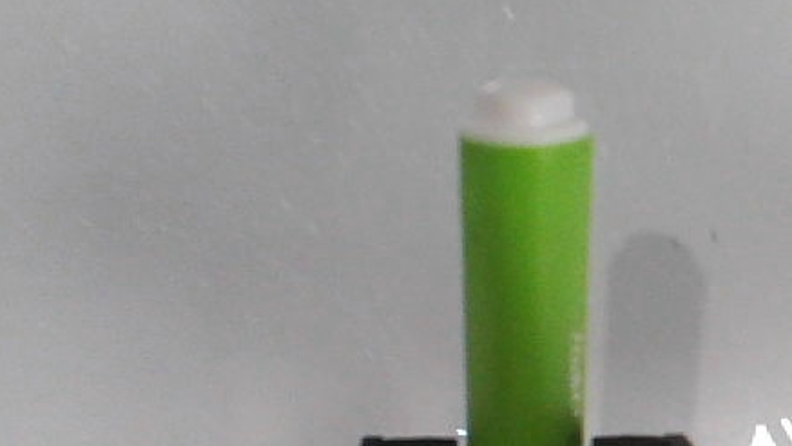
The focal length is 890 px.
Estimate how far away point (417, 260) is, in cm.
15.4
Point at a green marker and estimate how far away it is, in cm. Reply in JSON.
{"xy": [526, 149], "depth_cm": 9.0}
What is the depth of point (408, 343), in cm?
15.7
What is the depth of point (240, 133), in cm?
15.3
